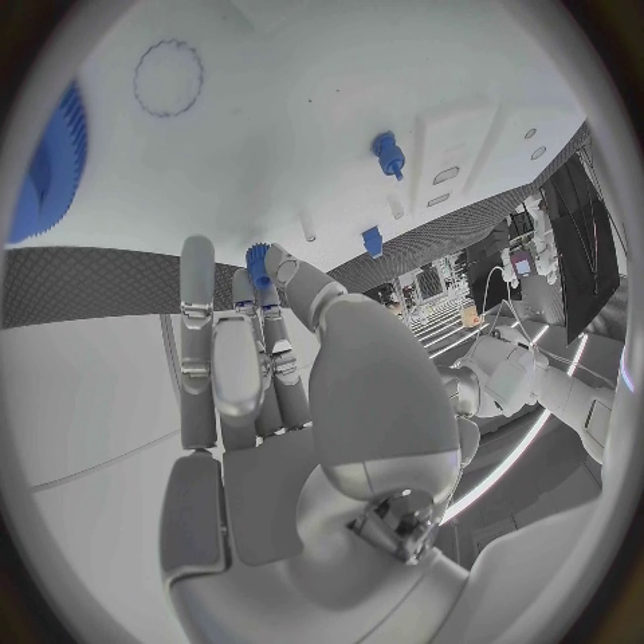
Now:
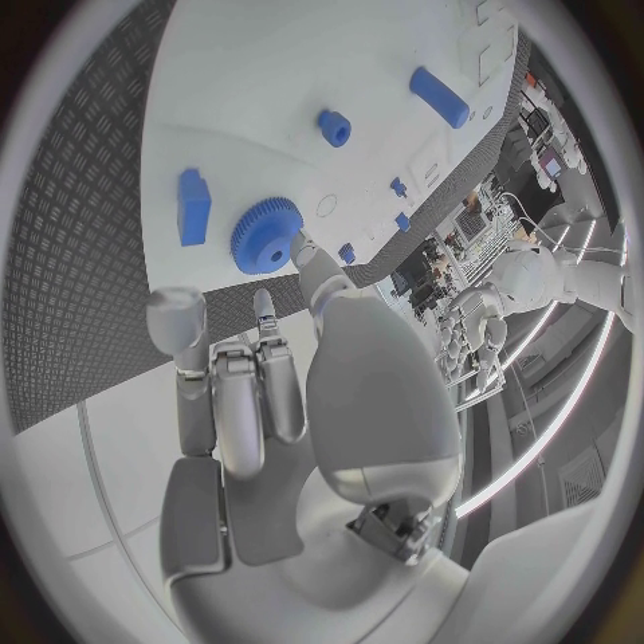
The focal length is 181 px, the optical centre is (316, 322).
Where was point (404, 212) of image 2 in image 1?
[379, 230]
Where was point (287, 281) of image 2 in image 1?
[137, 263]
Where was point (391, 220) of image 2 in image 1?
[356, 231]
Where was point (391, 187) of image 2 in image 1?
[376, 150]
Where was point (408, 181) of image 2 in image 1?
[408, 169]
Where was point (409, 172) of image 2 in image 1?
[419, 147]
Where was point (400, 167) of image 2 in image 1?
[409, 113]
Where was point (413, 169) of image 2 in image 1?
[428, 145]
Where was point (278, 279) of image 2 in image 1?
[113, 256]
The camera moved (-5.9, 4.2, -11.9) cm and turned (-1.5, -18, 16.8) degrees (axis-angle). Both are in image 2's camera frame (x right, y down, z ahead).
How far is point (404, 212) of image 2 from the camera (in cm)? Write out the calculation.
Same point in image 1: (379, 230)
Lens distortion: too large to triangulate
Estimated depth ≈ 27.6 cm
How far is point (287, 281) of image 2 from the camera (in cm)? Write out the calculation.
Same point in image 1: (137, 263)
Lens distortion: too large to triangulate
Estimated depth ≈ 24.1 cm
